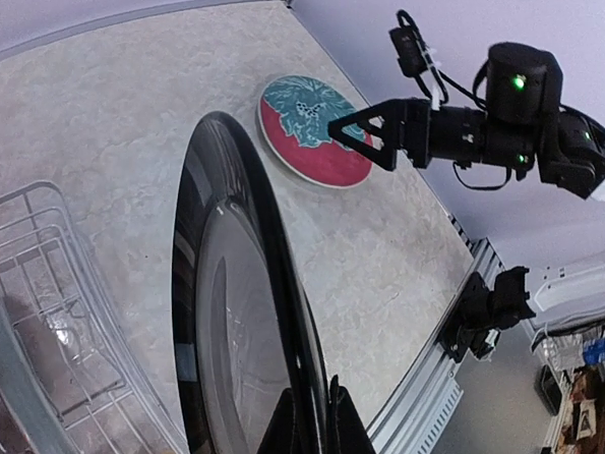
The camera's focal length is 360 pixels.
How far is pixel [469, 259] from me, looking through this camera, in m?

0.684

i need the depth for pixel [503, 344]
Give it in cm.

64.9

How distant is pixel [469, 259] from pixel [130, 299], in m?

0.624

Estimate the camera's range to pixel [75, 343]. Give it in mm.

301

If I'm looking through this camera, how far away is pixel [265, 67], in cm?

57.6

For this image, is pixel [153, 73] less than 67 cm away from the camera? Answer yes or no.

Yes.

